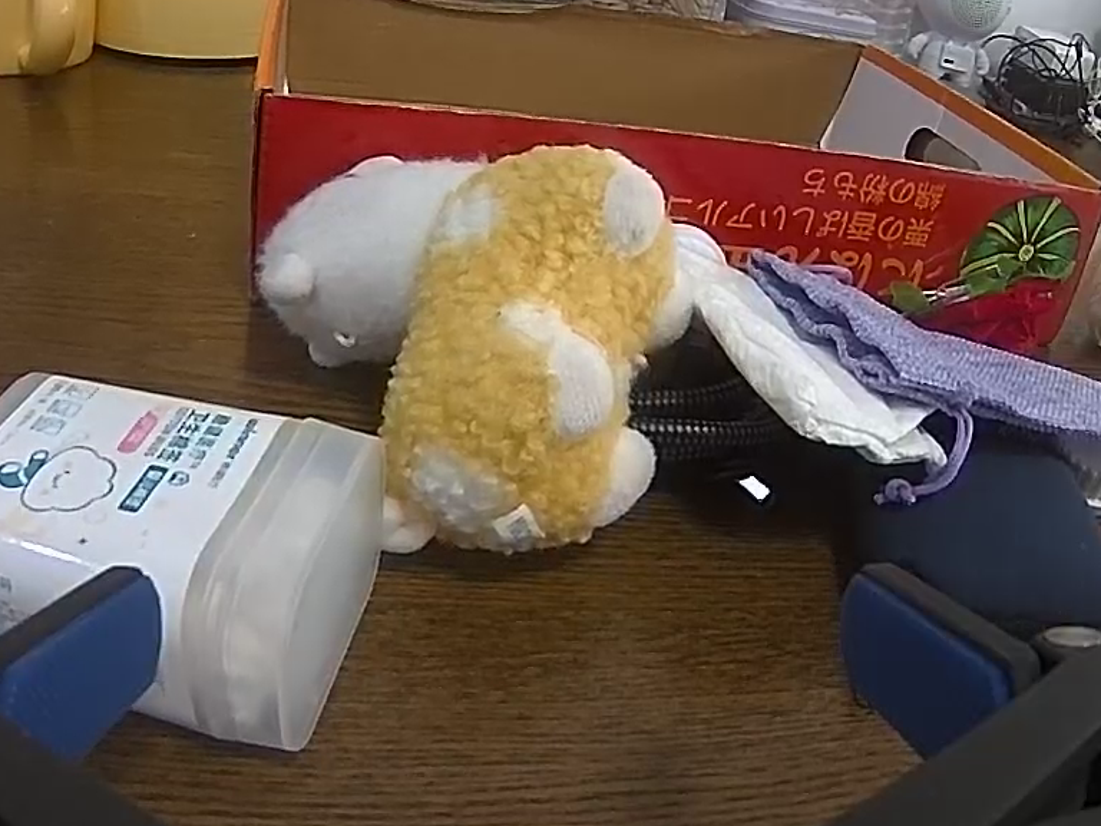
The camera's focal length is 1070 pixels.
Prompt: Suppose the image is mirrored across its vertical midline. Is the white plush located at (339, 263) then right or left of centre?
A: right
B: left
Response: A

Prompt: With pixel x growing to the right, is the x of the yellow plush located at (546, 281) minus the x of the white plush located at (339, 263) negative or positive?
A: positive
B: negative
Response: A

